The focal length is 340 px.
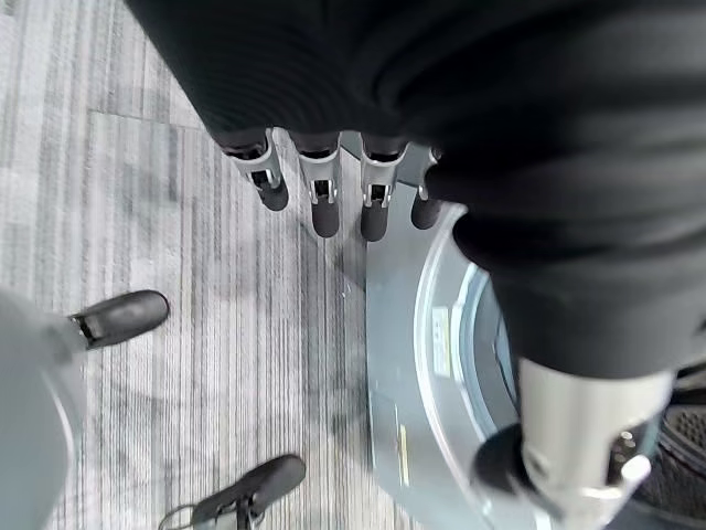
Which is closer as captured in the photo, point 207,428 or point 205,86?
point 205,86

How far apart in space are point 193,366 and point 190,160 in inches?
12.58

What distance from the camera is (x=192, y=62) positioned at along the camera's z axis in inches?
2.63

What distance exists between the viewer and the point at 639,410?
0.228ft

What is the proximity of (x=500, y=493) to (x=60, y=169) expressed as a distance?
62.9 cm

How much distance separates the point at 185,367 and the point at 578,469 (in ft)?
1.82

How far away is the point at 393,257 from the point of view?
1.787 ft

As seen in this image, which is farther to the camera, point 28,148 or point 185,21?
point 28,148

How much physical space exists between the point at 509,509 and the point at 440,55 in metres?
0.12

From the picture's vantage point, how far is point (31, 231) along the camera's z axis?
0.46m

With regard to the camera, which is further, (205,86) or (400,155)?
(400,155)

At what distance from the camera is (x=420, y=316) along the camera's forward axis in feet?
1.56

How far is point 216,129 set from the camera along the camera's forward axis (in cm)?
9.4

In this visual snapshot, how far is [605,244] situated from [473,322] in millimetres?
377

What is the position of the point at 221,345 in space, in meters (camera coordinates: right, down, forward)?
(-0.223, 0.095, 0.547)

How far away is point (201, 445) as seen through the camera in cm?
53.2

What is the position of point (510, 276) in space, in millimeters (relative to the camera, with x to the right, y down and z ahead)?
(28, -2, 66)

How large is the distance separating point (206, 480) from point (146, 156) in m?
0.50

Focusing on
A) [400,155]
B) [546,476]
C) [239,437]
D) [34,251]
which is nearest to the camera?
[546,476]

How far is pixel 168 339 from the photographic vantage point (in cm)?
51.9

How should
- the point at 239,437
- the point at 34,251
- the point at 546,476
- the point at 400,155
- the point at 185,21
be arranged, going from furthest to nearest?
the point at 239,437
the point at 34,251
the point at 400,155
the point at 546,476
the point at 185,21

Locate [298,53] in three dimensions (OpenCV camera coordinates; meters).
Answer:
(-0.011, -0.041, 0.061)

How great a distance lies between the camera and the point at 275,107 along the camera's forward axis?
0.08m
